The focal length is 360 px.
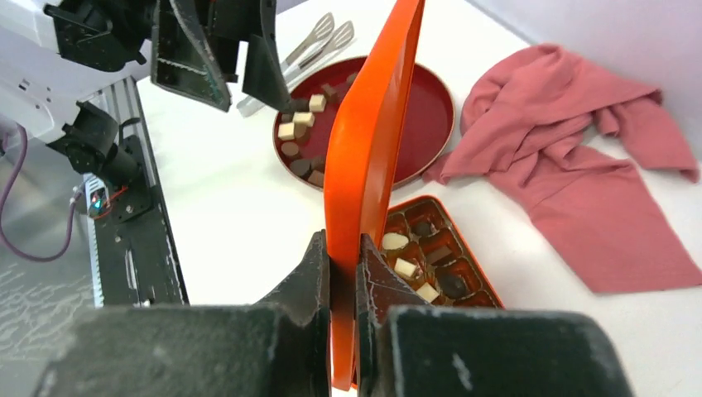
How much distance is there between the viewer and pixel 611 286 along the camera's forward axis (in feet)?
1.342

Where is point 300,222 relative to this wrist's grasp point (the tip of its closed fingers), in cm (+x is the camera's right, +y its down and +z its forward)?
(-7.1, 1.7, 38.7)

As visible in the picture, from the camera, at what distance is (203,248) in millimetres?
545

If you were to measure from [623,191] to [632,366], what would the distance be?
0.712 ft

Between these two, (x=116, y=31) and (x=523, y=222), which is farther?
(x=523, y=222)

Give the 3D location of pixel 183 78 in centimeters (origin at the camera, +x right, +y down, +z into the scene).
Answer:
(-14.4, -10.6, 31.0)

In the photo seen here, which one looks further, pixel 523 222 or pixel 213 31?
pixel 523 222

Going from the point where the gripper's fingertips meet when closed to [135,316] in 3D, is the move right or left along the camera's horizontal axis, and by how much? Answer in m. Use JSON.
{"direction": "left", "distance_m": 0.019}

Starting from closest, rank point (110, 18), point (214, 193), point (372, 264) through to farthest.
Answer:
1. point (372, 264)
2. point (110, 18)
3. point (214, 193)

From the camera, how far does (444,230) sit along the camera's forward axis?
446 millimetres

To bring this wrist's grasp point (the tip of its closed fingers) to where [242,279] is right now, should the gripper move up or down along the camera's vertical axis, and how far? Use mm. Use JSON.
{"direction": "down", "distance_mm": 96}

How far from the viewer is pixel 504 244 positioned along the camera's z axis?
46.3 cm

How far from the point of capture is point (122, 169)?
0.601 m

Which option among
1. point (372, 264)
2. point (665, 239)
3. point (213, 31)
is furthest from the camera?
point (665, 239)

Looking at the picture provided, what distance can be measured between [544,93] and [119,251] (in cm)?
68.0

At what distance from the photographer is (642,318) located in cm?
39.3

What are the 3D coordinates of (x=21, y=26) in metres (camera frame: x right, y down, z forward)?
(-0.334, -0.177, 0.364)

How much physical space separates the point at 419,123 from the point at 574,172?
0.773 ft

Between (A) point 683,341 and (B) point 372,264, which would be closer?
(B) point 372,264

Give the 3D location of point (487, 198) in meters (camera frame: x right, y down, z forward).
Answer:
(0.193, -0.001, 0.500)

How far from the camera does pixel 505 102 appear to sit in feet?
1.650

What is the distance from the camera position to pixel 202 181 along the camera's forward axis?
2.016 ft

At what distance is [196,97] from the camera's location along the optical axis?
303 millimetres

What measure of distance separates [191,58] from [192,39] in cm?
1.8

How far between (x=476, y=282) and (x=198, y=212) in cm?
43.5

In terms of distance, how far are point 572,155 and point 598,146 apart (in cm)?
5.3

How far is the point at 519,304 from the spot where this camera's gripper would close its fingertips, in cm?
35.8
